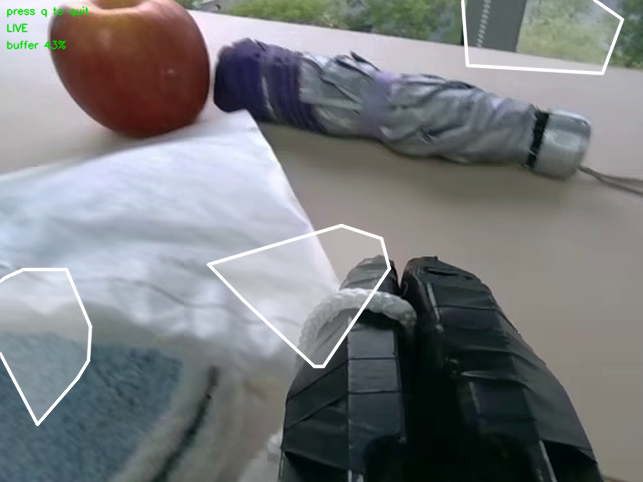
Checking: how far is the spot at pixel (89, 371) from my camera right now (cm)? about 14.6 cm
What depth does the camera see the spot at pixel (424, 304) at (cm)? about 7.5 cm
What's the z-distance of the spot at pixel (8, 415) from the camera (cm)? about 14.6 cm
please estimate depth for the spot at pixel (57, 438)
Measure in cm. about 14.3 cm
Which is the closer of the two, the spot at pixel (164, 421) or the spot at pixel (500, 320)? the spot at pixel (500, 320)
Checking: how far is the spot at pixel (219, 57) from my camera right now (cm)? about 33.4 cm
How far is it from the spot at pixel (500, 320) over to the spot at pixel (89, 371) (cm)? about 11.9 cm
